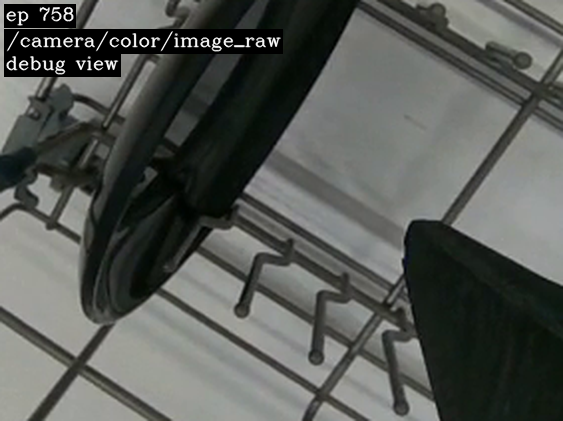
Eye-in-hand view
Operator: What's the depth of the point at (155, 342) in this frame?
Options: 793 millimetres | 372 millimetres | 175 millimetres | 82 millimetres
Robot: 372 millimetres
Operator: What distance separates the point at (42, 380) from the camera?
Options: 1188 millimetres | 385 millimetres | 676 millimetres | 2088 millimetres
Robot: 385 millimetres
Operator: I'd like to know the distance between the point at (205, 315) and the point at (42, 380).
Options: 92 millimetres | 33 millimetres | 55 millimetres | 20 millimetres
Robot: 92 millimetres
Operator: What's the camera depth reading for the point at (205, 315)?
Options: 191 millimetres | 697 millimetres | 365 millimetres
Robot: 365 millimetres
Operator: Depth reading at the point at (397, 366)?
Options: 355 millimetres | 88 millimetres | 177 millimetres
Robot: 355 millimetres
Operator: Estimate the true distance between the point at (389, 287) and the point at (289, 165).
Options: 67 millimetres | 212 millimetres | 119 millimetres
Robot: 67 millimetres
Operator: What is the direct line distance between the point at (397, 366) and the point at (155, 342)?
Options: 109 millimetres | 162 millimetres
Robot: 109 millimetres
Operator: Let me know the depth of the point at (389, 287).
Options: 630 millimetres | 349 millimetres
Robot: 349 millimetres
